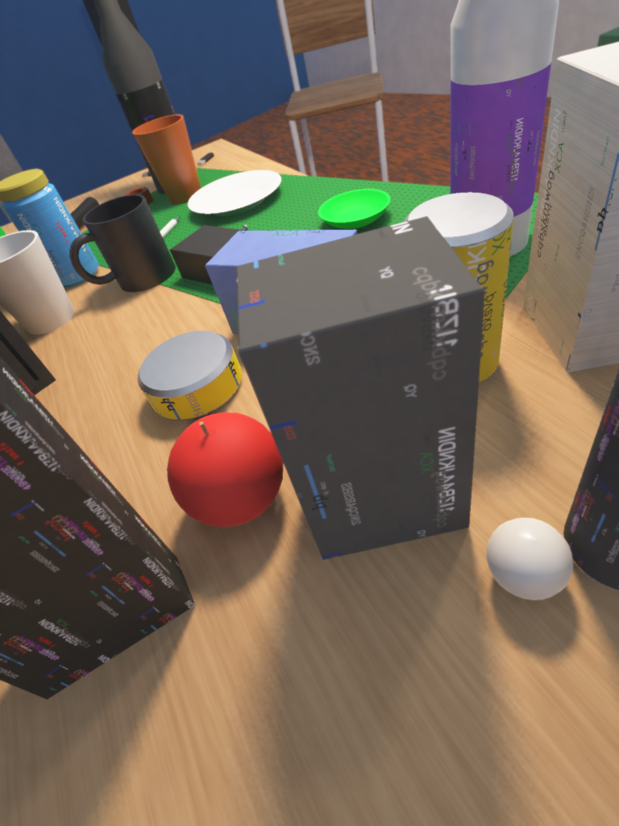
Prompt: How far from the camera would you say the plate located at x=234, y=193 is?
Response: approximately 73.1 centimeters

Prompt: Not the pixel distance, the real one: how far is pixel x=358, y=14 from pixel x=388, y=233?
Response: approximately 254.0 centimeters

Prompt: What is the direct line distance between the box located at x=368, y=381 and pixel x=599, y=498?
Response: approximately 11.7 centimeters

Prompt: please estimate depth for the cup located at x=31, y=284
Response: approximately 51.1 centimeters

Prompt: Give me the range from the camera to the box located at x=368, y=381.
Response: approximately 18.5 centimeters

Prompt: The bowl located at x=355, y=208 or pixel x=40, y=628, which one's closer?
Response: pixel x=40, y=628

